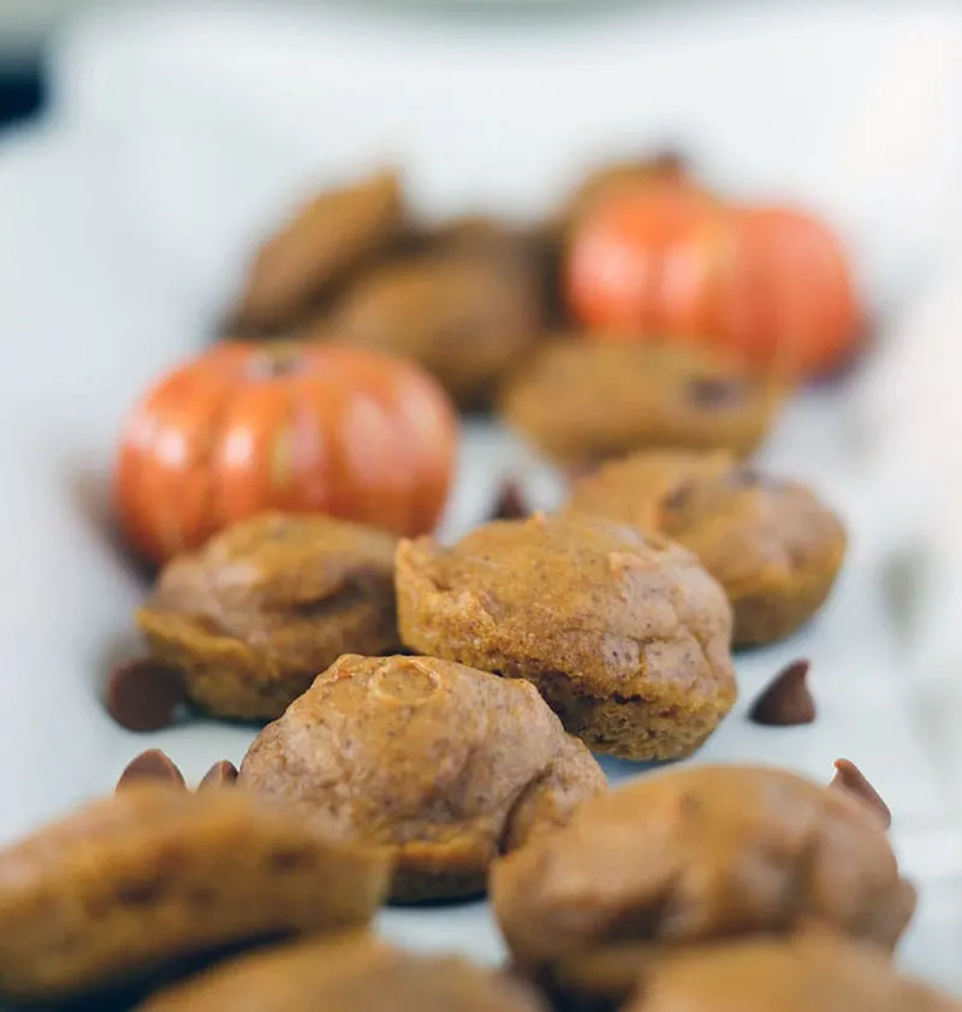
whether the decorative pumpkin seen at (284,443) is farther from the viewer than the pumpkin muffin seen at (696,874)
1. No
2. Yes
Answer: 2
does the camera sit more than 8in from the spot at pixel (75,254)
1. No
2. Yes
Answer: 2
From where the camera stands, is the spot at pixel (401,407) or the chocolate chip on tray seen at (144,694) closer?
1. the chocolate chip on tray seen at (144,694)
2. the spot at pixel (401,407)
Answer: 1
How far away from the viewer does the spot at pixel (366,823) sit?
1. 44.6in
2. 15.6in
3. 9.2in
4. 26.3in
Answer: 3
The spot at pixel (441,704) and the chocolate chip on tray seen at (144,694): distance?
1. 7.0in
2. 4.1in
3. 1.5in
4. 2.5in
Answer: 4
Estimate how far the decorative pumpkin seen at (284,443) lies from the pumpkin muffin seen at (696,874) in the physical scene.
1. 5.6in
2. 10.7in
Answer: 1
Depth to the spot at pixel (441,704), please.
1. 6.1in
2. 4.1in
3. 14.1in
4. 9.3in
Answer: 4
